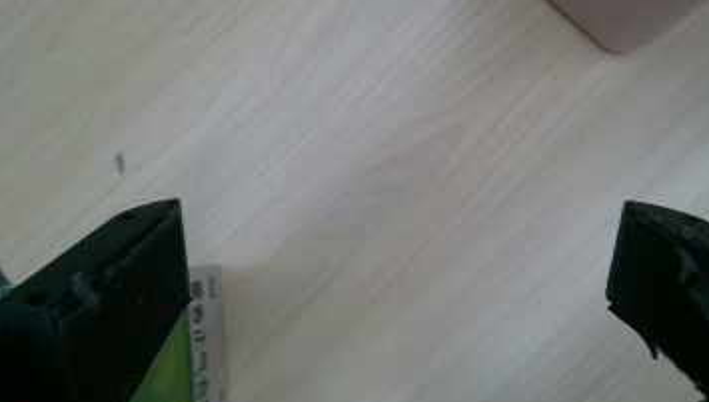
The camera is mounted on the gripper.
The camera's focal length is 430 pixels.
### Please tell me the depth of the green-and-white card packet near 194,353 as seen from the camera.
approx. 24.1 centimeters

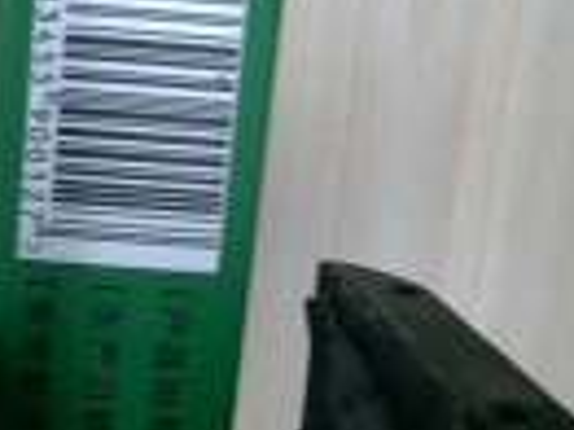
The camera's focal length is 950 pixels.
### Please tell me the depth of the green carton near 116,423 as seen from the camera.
approx. 9.3 centimeters

